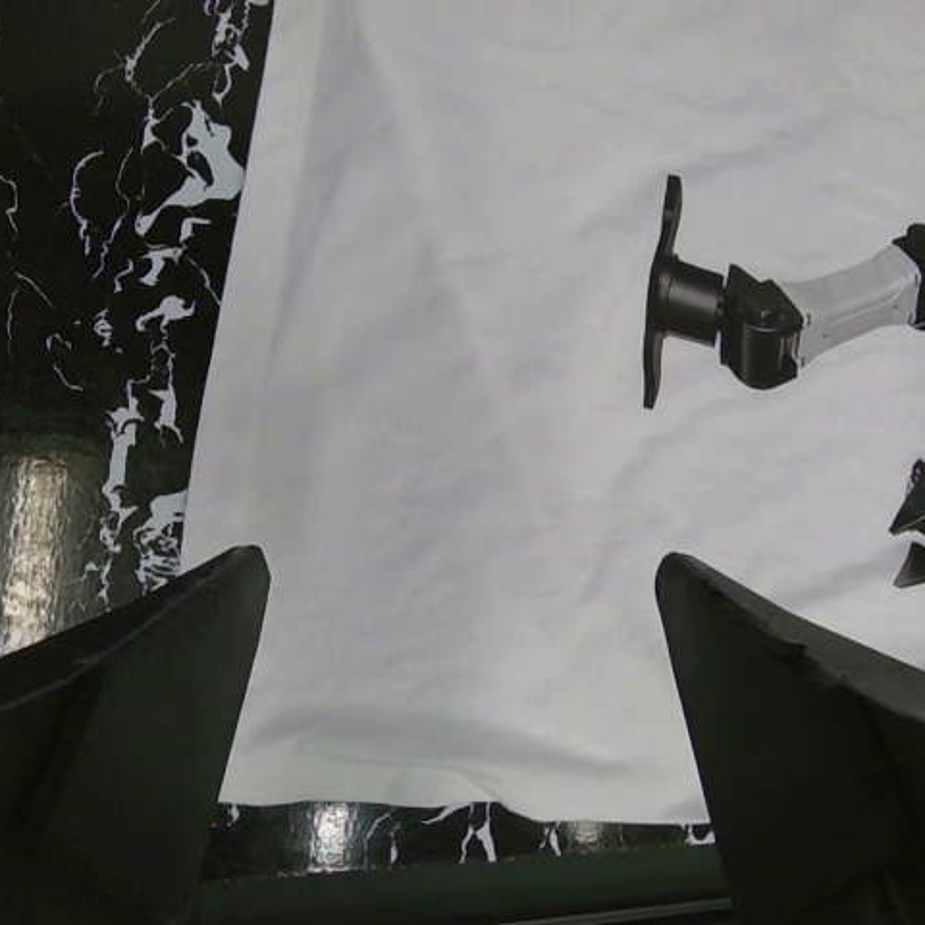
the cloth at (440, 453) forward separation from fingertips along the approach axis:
0.139 m.
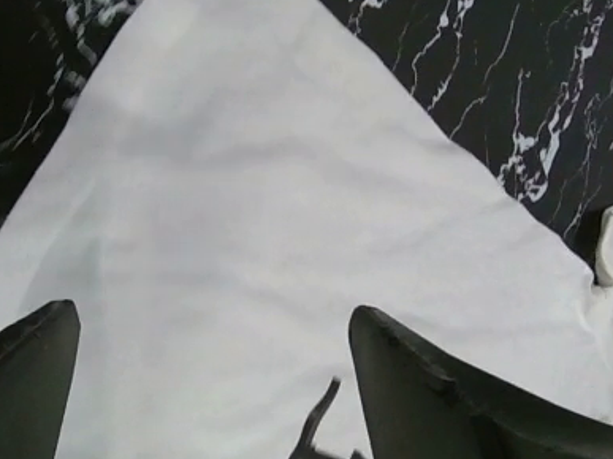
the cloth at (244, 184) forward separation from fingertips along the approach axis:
0.124 m.
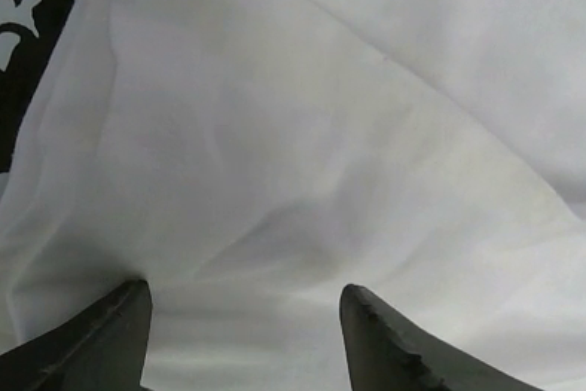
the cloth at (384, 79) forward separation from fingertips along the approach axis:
0.045 m.
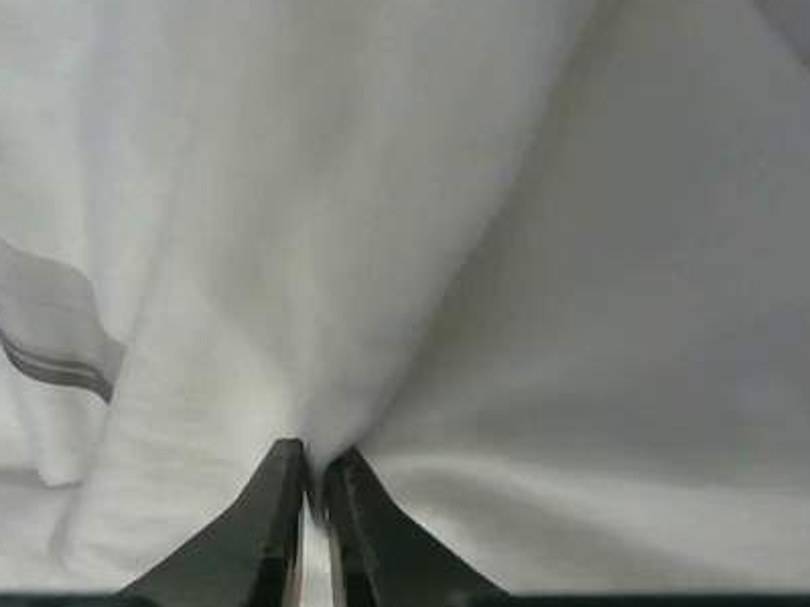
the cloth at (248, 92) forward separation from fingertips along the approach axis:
0.021 m.
